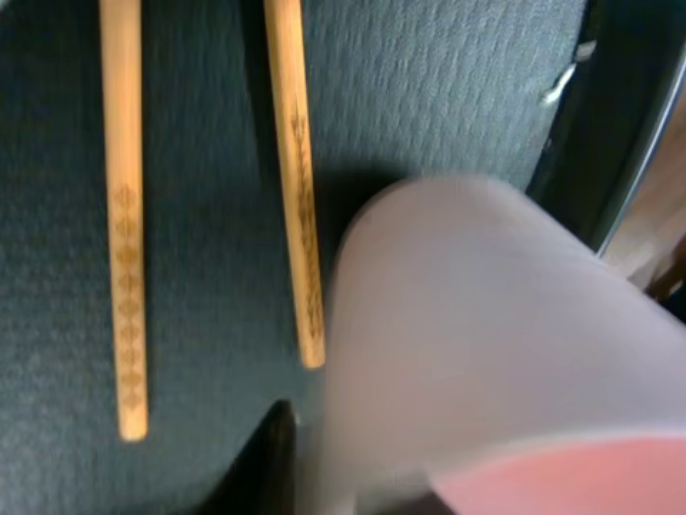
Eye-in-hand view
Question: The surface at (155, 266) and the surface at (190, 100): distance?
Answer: 4.3 cm

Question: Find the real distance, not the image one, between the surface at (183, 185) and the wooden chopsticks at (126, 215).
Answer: 1.5 cm

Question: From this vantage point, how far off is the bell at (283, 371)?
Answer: Can't see any bell

